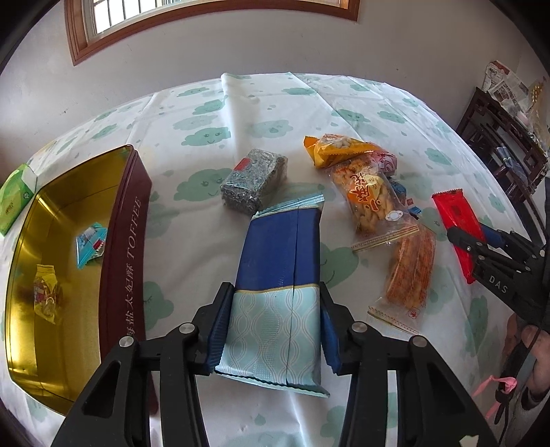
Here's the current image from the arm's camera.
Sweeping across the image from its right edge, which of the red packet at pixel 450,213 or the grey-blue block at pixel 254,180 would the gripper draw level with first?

The red packet.

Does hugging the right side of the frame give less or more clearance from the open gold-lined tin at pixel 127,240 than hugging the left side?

More.

